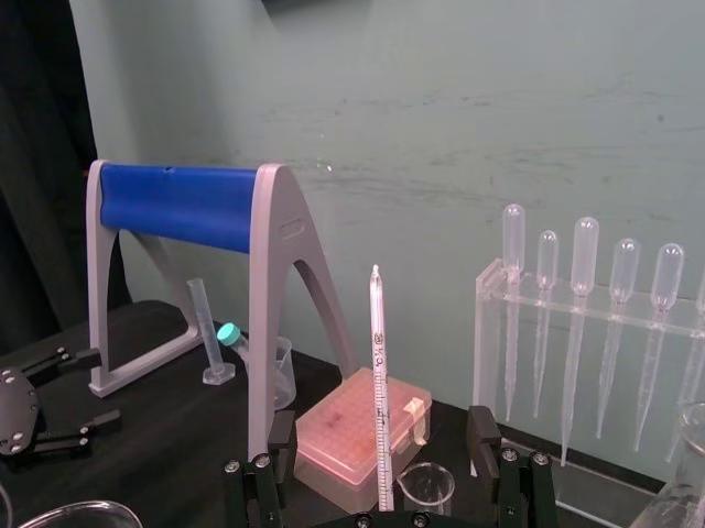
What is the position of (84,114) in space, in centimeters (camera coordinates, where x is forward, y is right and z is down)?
(101.7, -64.5, -37.0)

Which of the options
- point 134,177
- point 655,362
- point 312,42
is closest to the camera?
point 655,362

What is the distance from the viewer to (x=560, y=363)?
0.611 metres

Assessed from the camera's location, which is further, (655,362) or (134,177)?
(134,177)

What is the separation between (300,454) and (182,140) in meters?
0.890

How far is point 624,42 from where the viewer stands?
47.6 cm

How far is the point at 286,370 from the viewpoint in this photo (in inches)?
18.95

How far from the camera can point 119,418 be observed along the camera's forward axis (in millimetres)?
351

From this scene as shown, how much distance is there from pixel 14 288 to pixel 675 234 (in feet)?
3.722

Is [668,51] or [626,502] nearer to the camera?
[626,502]

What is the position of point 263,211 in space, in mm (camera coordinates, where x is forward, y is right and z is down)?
(335, -72, -46)

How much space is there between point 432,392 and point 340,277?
284mm

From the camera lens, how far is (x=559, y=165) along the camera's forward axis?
0.559 meters

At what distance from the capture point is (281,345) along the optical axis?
19.13 inches

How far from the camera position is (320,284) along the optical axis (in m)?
0.402

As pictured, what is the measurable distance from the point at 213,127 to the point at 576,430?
0.904m

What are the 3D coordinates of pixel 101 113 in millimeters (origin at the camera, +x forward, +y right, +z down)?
(1196, -709, -438)

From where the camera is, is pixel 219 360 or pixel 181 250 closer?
pixel 219 360

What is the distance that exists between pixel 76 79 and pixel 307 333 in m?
0.796

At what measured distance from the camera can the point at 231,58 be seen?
83.9 centimetres

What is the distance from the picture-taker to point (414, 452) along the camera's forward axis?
0.407 meters

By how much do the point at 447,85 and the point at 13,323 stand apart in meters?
0.962

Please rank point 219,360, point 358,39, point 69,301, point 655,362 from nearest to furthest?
1. point 655,362
2. point 219,360
3. point 358,39
4. point 69,301
